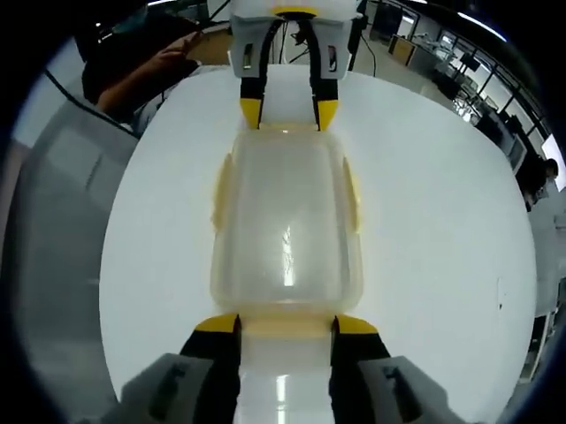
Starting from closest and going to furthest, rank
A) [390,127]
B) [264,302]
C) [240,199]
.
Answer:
[264,302] → [240,199] → [390,127]

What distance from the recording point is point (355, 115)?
21.8cm

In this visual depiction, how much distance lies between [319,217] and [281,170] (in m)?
0.05

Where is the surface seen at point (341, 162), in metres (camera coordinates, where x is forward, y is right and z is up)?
(0.159, 0.053, 0.059)

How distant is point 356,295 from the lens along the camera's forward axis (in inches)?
5.39

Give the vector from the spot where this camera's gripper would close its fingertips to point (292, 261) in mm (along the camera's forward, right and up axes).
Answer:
(2, -6, 31)

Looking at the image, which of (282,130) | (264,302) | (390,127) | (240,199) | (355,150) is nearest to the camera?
(264,302)

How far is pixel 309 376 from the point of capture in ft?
0.38

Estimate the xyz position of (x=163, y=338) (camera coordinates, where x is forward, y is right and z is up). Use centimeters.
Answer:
(12.0, -11.1, -10.2)

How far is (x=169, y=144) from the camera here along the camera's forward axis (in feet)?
0.63

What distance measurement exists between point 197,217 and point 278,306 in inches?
4.22

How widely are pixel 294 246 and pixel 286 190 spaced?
1.82 inches

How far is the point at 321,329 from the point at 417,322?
0.368 ft

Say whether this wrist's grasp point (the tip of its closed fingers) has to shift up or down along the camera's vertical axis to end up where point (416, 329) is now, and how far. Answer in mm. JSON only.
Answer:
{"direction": "down", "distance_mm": 45}

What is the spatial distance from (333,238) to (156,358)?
7.83 inches

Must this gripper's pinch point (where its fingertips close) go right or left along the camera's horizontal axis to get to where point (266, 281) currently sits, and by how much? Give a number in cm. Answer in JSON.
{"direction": "left", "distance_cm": 2.4}

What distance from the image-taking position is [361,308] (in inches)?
5.38

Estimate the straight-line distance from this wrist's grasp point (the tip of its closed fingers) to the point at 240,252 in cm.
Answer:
5.7

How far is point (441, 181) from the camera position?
0.19 metres

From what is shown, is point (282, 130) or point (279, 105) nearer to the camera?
point (282, 130)

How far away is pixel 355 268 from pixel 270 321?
7.5 cm

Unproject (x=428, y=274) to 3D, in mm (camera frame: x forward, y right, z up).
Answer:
(146, 149, -49)

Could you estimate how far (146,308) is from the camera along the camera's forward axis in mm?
128

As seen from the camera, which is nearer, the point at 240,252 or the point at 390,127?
the point at 240,252

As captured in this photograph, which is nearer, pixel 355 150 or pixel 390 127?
pixel 355 150

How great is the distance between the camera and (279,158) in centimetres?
15.9

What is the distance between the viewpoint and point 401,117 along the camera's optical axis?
23.2 centimetres
